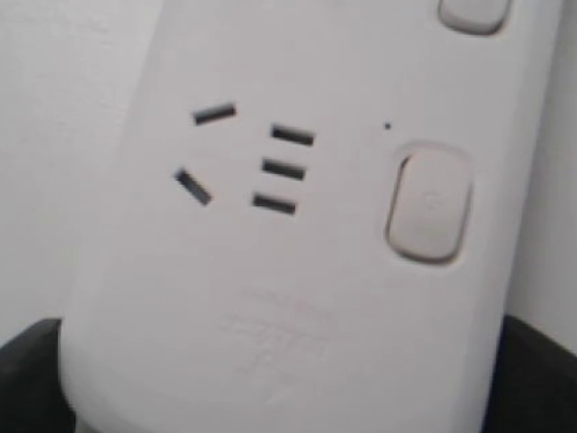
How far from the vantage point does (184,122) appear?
0.368 ft

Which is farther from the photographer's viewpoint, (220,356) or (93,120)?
(93,120)

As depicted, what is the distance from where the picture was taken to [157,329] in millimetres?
104

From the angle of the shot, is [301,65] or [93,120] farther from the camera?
[93,120]

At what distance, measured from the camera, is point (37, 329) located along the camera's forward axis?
0.11 metres

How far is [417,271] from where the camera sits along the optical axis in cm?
10.9

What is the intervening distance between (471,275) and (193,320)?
0.04 m

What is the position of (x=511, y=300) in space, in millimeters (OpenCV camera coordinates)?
(46, 17, 138)

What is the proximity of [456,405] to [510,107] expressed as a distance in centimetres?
5.1

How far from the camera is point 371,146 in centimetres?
11.3

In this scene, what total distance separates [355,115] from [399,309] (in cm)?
3.4

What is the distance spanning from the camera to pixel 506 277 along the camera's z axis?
0.370 feet

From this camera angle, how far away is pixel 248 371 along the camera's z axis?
0.10 metres

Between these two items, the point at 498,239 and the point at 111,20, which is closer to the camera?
the point at 498,239

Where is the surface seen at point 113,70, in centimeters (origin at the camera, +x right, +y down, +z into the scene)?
(-3.9, -3.2, 14.7)

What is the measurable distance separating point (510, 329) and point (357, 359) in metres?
0.03

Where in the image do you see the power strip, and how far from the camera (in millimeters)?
(314, 261), 108 millimeters

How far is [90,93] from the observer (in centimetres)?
14.6
